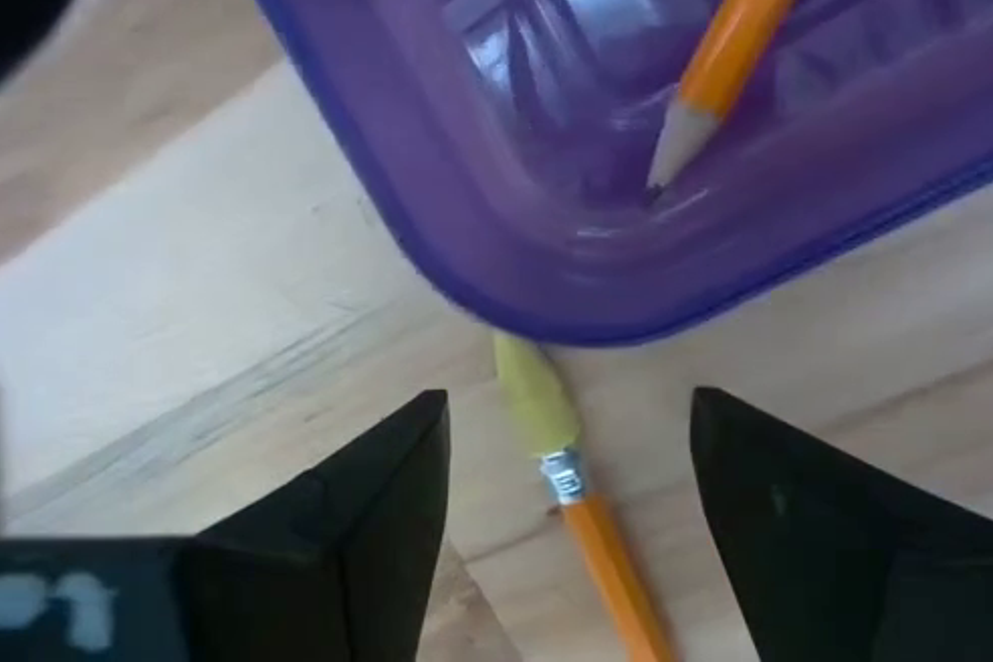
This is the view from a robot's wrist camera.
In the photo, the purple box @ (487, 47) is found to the left of the gripper.
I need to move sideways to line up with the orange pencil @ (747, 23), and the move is 0.020 m to the right.
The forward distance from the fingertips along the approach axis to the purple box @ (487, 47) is 0.009 m.
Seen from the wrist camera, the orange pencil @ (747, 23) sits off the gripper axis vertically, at 0.061 m up.
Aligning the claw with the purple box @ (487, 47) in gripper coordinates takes 0.015 m to the left and 0.058 m up.
